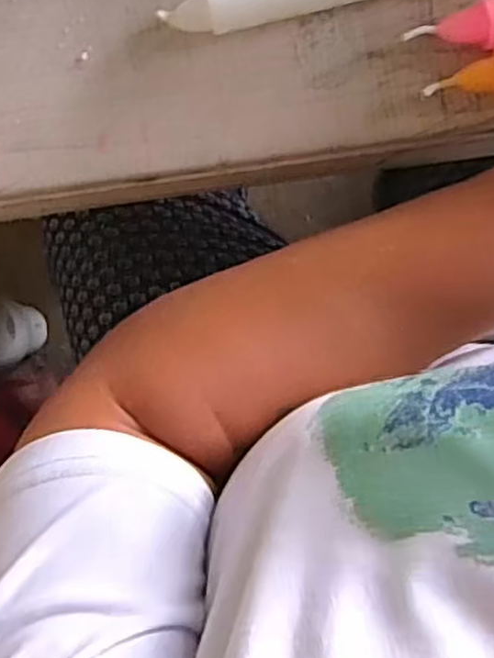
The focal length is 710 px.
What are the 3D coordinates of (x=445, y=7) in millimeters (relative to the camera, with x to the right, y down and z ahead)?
(91, -148, 312)

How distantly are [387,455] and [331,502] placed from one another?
23 mm

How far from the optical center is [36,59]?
31.5cm

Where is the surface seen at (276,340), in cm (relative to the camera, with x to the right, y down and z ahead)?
(1.1, 0.2, 28.5)

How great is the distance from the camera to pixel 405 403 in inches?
9.69

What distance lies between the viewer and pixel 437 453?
22.4 cm

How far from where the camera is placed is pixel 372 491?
21.6 centimetres

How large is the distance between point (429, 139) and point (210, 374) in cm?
15.2

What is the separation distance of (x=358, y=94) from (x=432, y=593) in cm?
21.2

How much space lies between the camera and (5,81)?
0.317 metres

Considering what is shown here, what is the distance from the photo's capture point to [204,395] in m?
0.280

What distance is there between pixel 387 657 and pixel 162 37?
0.856ft

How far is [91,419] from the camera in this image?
27.0cm

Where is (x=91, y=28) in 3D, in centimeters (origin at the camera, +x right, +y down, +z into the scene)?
(-7.4, -14.3, 31.5)

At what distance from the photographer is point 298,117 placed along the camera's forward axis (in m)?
0.316

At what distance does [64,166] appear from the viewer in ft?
1.055
